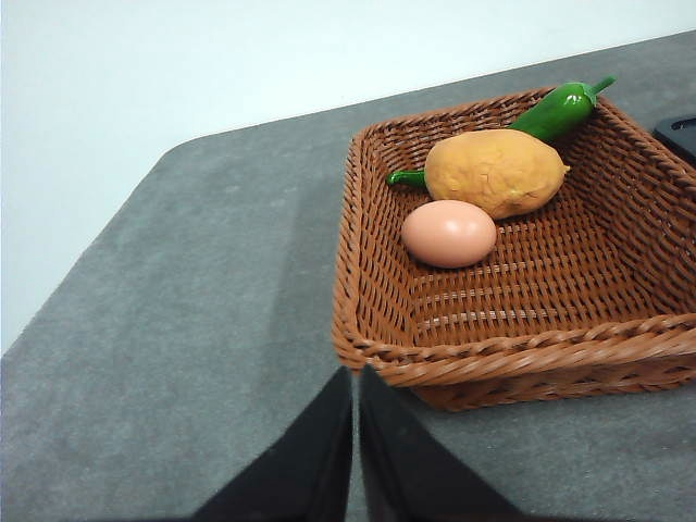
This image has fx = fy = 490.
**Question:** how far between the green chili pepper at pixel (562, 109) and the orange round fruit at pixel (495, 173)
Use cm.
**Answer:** About 8.7 centimetres

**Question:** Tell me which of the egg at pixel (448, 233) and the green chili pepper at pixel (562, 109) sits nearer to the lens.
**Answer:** The egg

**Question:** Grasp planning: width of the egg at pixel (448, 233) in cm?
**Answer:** About 5.9 centimetres

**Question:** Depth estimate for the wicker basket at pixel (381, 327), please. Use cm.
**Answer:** About 25.0 centimetres

